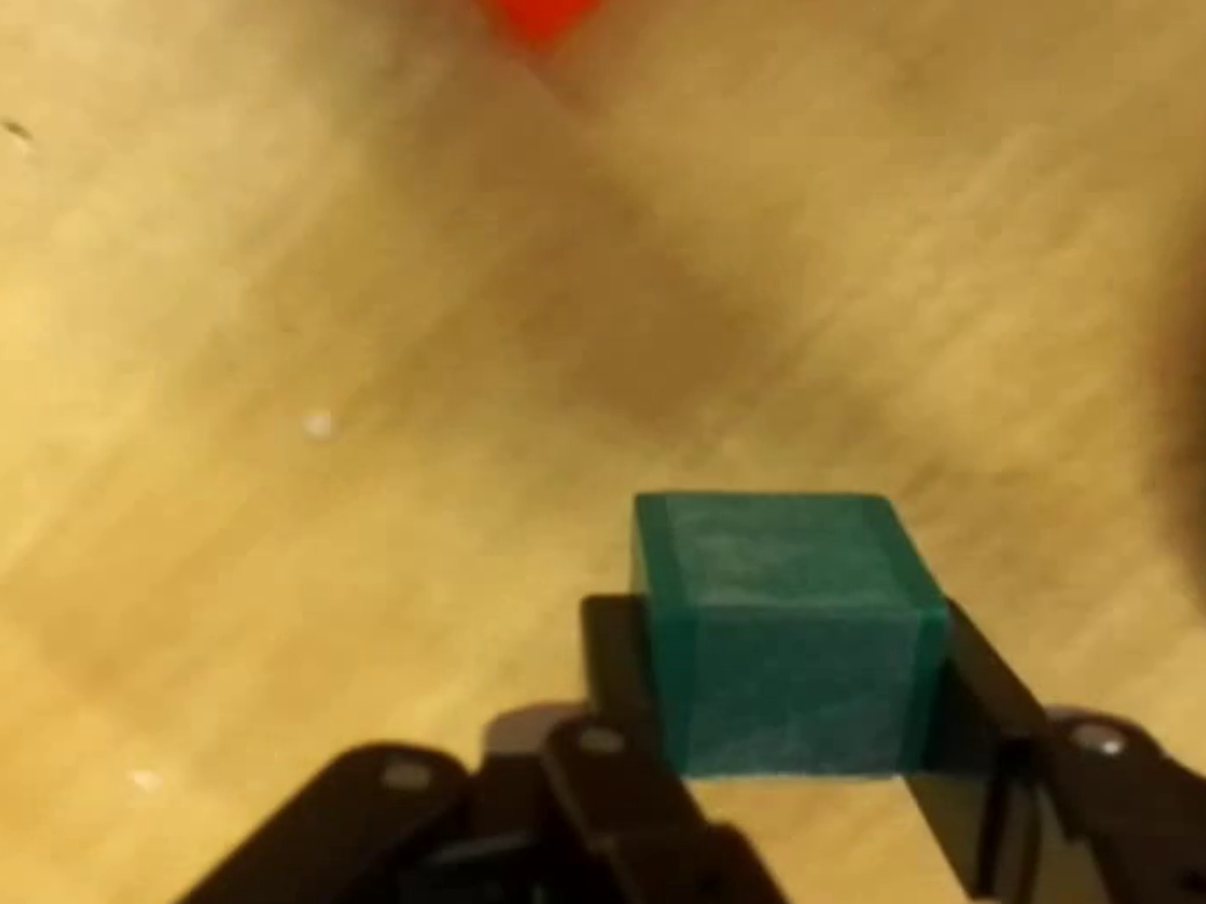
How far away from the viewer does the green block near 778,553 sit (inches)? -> 6.4in
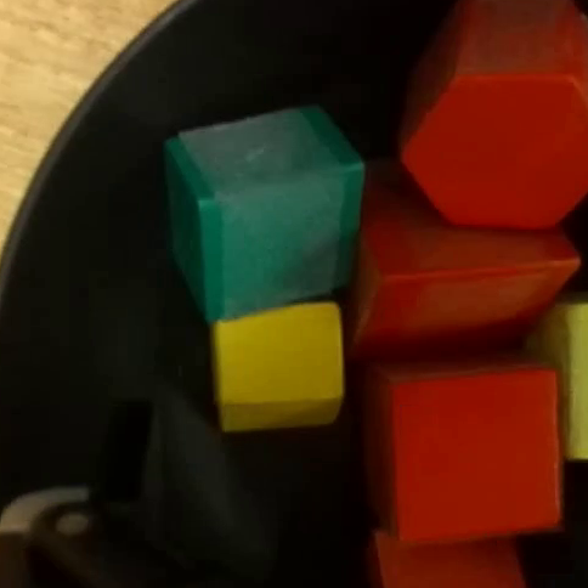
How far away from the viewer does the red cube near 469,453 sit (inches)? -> 7.1in
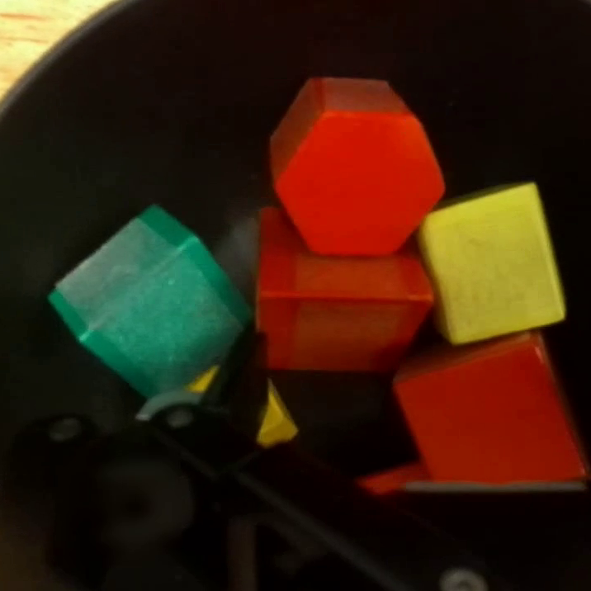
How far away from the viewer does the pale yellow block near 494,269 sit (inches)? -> 5.6in
